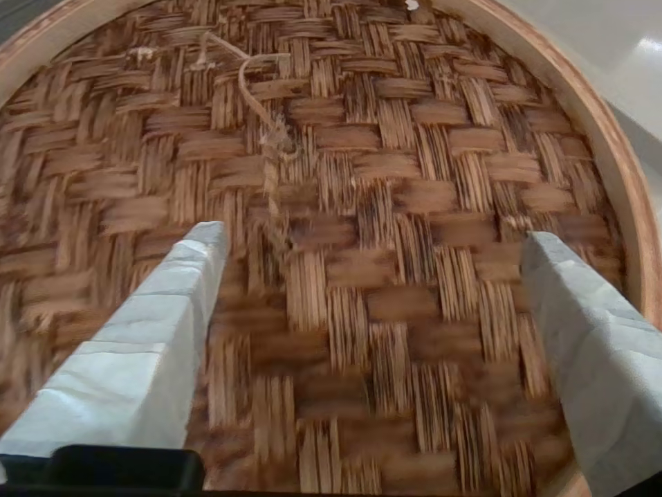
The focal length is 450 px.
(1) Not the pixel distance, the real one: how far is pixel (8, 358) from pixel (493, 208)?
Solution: Around 6.9in
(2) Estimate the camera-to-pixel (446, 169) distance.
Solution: Around 6.7in
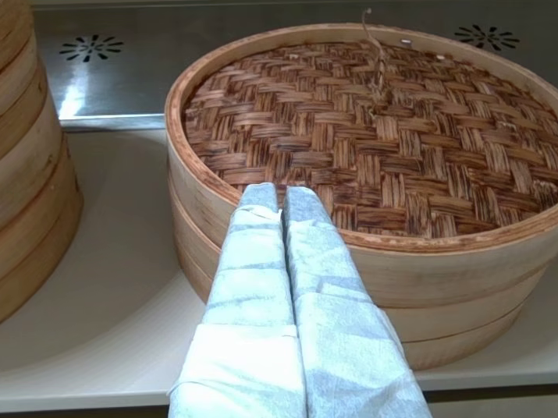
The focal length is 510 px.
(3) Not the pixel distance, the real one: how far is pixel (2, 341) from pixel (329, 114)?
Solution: Around 10.3in
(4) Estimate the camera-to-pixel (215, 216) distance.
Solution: Around 11.5in
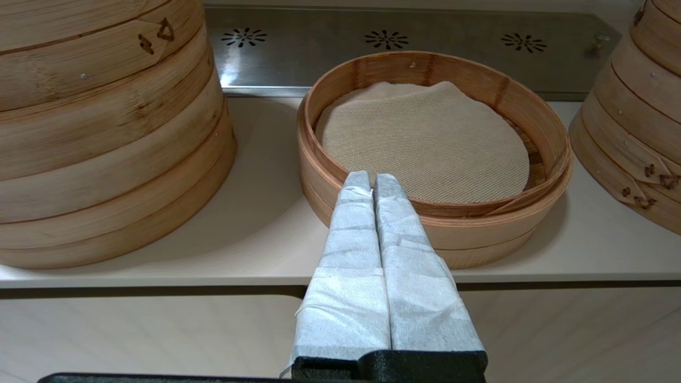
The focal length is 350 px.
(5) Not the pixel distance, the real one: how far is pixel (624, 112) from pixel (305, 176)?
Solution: Around 13.3in
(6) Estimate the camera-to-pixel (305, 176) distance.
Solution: Around 13.8in
